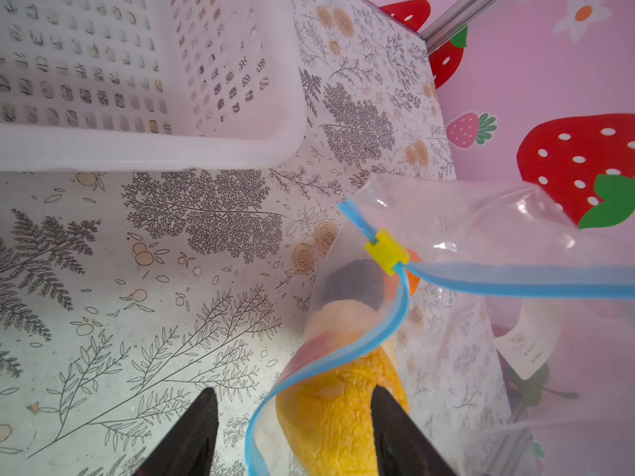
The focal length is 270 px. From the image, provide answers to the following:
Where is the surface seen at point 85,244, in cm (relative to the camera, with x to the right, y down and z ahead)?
(-14.9, 0.4, 15.9)

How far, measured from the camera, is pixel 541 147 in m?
0.511

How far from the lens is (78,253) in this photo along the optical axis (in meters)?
0.156

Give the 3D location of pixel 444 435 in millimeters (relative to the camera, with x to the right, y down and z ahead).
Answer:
(174, 256, 373)

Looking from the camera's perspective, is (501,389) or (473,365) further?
(501,389)

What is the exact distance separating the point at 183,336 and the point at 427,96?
56.1 centimetres

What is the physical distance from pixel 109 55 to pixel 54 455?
243 mm

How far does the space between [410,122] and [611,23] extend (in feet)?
0.981

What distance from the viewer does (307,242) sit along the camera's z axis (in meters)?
0.278

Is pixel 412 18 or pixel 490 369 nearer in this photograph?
pixel 490 369

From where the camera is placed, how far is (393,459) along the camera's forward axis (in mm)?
73

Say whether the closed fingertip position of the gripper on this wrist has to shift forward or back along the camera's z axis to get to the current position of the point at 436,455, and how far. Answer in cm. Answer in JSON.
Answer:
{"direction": "back", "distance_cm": 2.7}

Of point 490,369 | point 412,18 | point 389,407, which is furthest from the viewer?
point 412,18

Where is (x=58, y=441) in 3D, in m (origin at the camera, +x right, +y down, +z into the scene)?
(-0.147, 0.107, 0.134)

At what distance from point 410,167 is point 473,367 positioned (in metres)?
0.329

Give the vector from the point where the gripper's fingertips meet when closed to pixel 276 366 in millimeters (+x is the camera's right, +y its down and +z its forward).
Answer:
(-29, 52, 137)

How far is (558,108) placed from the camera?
0.493m

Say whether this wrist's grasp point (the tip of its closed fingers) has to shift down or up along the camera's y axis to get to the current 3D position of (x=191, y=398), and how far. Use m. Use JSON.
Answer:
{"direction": "down", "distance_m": 0.054}

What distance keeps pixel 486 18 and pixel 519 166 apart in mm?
275

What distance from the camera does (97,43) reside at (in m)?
0.181

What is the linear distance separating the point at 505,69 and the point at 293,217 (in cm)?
53.6

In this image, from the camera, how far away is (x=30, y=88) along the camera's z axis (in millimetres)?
153

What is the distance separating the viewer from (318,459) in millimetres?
126

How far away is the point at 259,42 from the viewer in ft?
0.529

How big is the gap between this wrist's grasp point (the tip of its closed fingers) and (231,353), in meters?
0.133

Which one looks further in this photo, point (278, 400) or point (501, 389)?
point (501, 389)

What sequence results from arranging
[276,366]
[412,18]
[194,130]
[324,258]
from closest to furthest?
[194,130] → [276,366] → [324,258] → [412,18]
